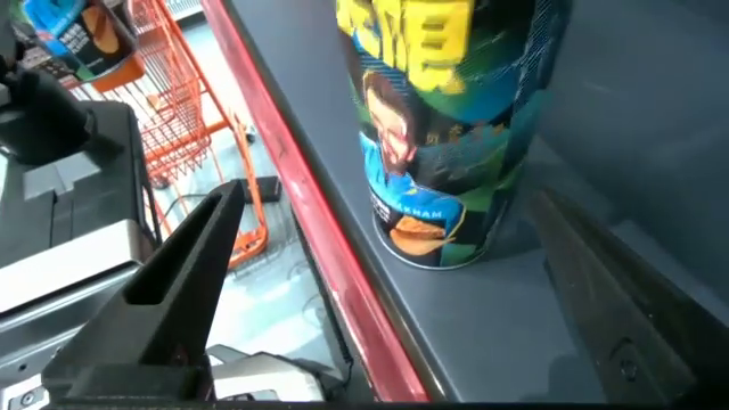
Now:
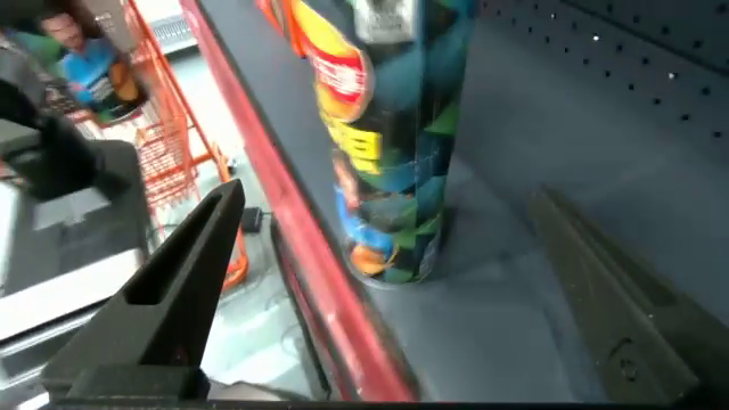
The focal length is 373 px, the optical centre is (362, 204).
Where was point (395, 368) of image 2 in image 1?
[419, 367]
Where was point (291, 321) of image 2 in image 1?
[312, 291]
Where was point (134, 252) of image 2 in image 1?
[129, 225]
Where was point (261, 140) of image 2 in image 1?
[257, 89]
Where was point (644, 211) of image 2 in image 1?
out of view
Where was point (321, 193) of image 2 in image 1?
[327, 148]
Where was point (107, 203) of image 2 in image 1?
[98, 170]
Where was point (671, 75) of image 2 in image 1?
out of view
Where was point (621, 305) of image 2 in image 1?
on the gripper
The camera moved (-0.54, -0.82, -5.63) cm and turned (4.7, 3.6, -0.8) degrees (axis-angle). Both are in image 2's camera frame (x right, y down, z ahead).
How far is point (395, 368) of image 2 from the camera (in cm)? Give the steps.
Same point in image 1: (419, 367)
Lens distortion: small
Corrected for the turn = (419, 367) rotated by (-4.7, -3.6, 0.8) degrees = (394, 404)
Disparity in y = 404 - 368 = 36 px
Pixels from centre = 404 - 204 = 200 px
Depth = (focal length * move down - pixels from centre * move ahead) / disparity = (373 * (-0.82) - 200 * (-5.63)) / 36 = (-305.86 - (-1126)) / 36 = 820.14 / 36 = 22.8 cm
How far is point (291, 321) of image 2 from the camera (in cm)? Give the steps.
Same point in image 1: (312, 291)
Lens distortion: small
Corrected for the turn = (312, 291) rotated by (-4.7, -3.6, 0.8) degrees = (285, 324)
Disparity in x = 285 - 291 = -6 px, too small to triangulate
Depth ≈ 121.3 cm
